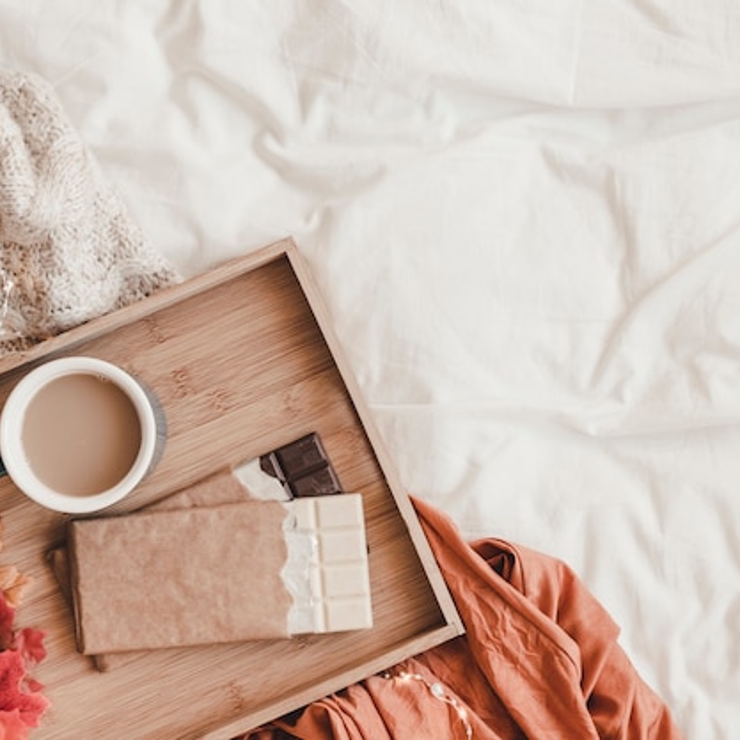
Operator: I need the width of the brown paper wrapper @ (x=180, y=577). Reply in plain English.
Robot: roughly 75 mm
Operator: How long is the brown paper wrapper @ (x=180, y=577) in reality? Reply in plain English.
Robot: It's 118 mm long.
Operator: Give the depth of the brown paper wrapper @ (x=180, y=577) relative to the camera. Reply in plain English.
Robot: Estimated at 893 mm.
